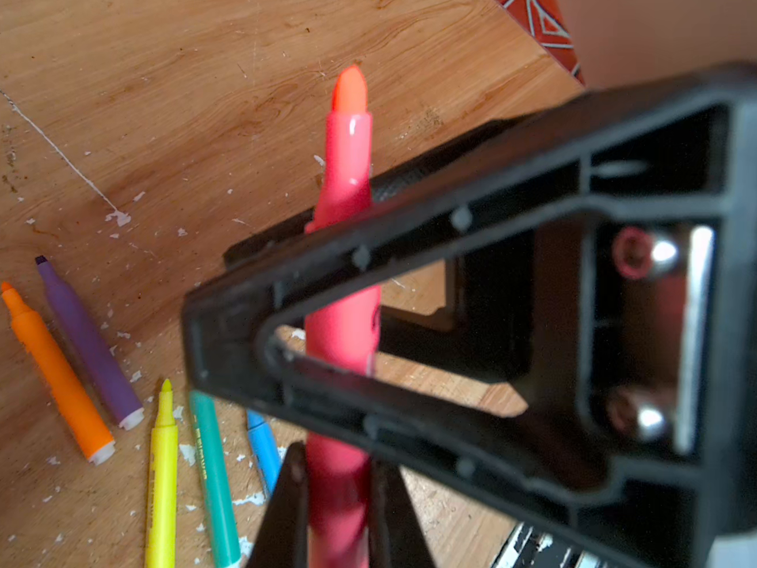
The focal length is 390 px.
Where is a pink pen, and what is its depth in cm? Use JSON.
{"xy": [336, 564], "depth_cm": 7.9}
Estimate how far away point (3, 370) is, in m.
0.23
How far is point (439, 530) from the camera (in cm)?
26.4
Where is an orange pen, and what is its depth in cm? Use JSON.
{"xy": [71, 398], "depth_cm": 23.2}
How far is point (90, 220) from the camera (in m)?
0.28
